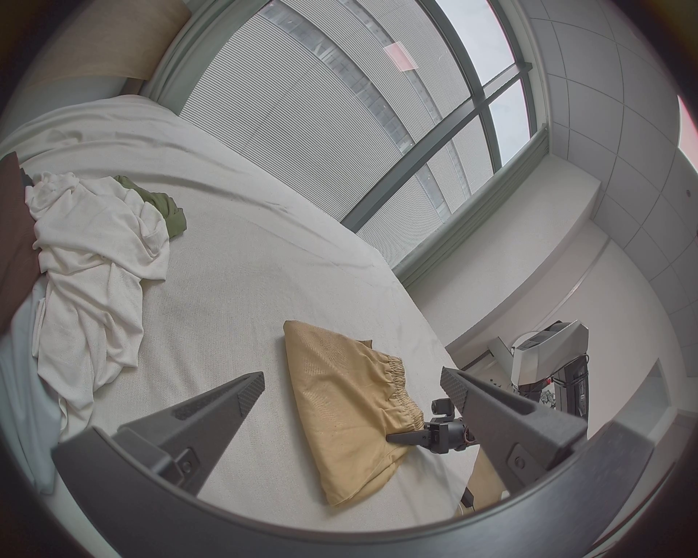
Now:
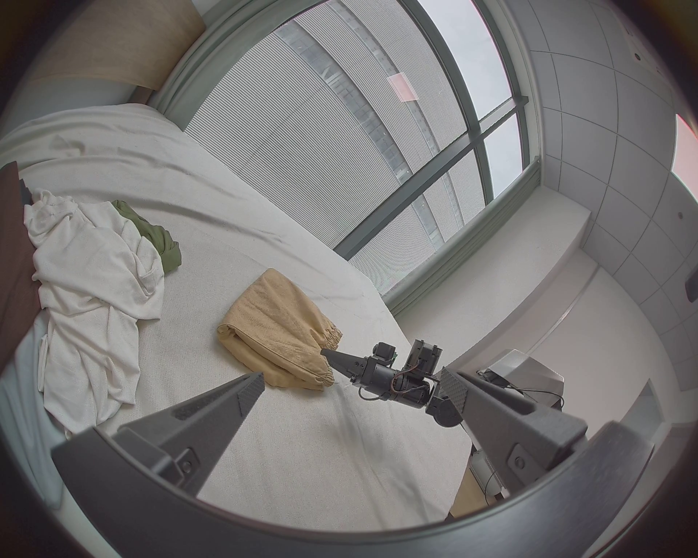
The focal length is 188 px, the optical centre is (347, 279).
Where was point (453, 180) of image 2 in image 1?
[458, 148]
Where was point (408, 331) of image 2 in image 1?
[420, 302]
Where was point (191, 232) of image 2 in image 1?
[195, 201]
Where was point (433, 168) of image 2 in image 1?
[436, 136]
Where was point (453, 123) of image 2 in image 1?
[456, 89]
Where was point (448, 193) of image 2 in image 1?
[453, 162]
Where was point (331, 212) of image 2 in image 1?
[335, 184]
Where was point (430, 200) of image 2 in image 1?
[435, 170]
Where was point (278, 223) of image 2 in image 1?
[283, 196]
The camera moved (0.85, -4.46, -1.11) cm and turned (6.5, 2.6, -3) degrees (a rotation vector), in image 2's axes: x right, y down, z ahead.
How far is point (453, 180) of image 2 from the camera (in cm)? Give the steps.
Same point in image 1: (458, 148)
Lens distortion: too large to triangulate
Depth ≈ 137.7 cm
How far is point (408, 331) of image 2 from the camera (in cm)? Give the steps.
Same point in image 1: (420, 302)
Lens distortion: small
With the camera's turn undone = (420, 302) rotated by (-6.5, -2.6, 3) degrees = (410, 327)
Shift in y = 327 − 331 = -4 px, too small to triangulate
Depth ≈ 200.9 cm
